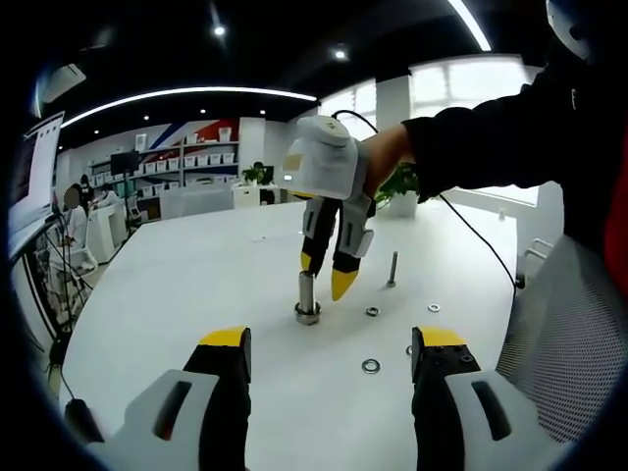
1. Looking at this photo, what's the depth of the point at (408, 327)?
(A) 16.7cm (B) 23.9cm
B
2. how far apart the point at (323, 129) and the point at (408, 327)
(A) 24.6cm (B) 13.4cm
A
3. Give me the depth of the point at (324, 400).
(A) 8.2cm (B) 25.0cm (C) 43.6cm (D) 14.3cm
D
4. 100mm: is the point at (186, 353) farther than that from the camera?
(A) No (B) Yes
B
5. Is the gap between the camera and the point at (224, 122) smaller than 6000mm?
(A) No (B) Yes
B
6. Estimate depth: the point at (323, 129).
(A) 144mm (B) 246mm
A
